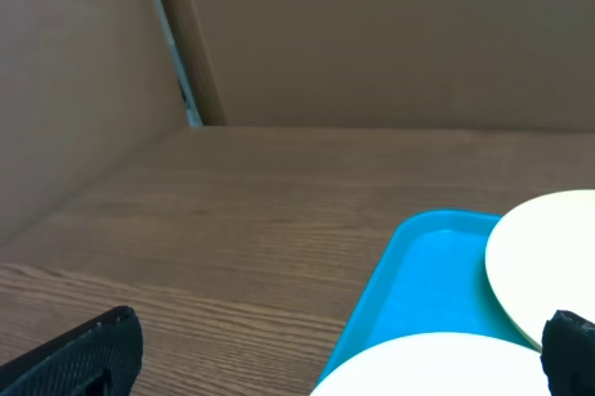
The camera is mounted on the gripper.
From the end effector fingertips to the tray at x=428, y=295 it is 0.243 m.
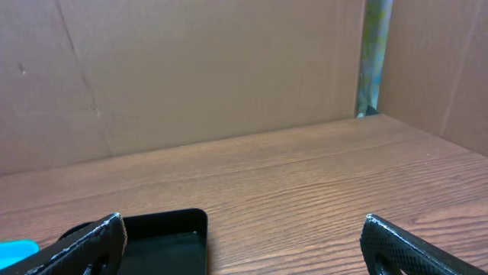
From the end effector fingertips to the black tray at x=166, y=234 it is 0.284 m.
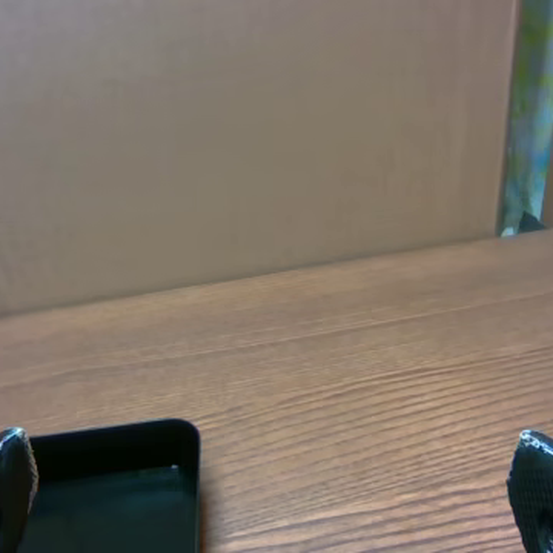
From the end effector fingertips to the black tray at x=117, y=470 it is 0.284 m.
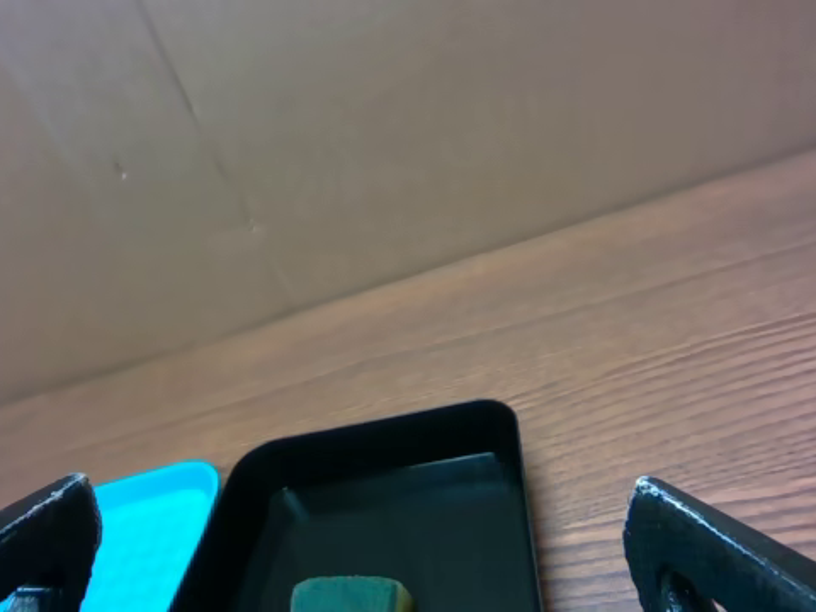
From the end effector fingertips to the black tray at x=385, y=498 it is 0.270 m.
